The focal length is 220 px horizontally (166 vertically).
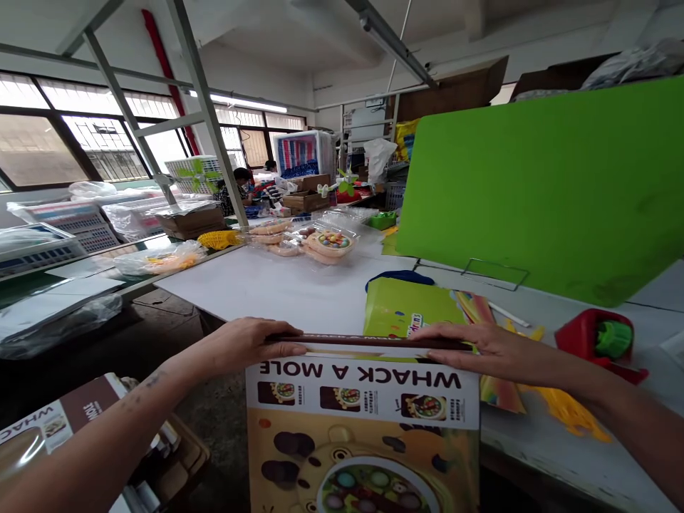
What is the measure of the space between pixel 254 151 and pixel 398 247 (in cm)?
563.1

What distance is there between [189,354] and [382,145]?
8.305 feet

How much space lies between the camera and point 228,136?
498.7 centimetres

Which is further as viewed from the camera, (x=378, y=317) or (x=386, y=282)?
(x=386, y=282)

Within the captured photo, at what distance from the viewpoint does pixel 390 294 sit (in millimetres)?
692

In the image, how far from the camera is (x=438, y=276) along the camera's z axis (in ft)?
2.692

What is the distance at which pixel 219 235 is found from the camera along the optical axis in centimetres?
106.9

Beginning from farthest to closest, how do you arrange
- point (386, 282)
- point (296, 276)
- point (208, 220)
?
point (208, 220) → point (296, 276) → point (386, 282)

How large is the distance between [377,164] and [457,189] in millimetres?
1865

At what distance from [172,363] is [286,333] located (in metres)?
0.130

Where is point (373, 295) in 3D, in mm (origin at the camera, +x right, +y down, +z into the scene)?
(91, 154, 693)

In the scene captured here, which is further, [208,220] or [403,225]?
[208,220]

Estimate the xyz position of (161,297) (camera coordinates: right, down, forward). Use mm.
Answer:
(-1514, 455, 1660)

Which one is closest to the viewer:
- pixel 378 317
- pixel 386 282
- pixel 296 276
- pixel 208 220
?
pixel 378 317

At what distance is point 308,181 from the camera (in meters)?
1.840

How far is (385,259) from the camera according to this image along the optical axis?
96.3 centimetres

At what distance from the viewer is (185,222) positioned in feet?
3.868

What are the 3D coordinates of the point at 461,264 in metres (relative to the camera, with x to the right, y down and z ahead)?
(0.418, 0.037, 0.868)

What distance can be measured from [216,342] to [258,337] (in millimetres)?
46

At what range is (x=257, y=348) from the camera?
0.246 m

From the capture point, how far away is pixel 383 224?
132.8 cm

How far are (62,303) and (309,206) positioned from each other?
1.370m
